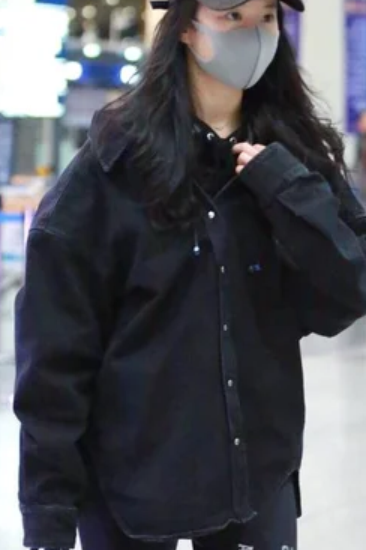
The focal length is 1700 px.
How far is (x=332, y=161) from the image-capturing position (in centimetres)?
280

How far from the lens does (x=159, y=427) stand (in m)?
2.60

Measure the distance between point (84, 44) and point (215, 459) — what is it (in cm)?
2466

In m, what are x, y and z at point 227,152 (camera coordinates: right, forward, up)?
(0.07, 2.70, 0.19)

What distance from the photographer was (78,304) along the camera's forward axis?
2.59 m

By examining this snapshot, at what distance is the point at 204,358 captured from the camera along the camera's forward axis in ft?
8.57

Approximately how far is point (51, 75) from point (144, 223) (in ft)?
28.6

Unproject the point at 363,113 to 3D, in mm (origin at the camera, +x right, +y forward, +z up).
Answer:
(1615, 15230, 1440)

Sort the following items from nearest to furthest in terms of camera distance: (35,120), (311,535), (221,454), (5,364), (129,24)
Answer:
(221,454) < (311,535) < (5,364) < (35,120) < (129,24)

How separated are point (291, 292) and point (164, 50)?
0.43 m

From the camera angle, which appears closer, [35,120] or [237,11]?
[237,11]

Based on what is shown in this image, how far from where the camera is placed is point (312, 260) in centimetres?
260

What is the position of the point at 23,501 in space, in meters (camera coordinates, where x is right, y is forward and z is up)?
(-0.24, 2.60, -0.35)

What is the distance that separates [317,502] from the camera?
253 inches

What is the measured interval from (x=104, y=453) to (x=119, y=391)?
4.0 inches

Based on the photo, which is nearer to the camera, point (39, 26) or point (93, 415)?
point (93, 415)

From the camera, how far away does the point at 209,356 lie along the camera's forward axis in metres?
2.61

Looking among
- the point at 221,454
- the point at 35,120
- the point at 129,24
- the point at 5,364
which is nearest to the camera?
the point at 221,454

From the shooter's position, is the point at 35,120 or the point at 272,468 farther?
the point at 35,120

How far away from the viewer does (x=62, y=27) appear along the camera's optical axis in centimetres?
1123

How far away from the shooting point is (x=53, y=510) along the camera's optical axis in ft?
8.44

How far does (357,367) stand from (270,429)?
795 cm

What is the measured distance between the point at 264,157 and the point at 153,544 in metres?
0.64
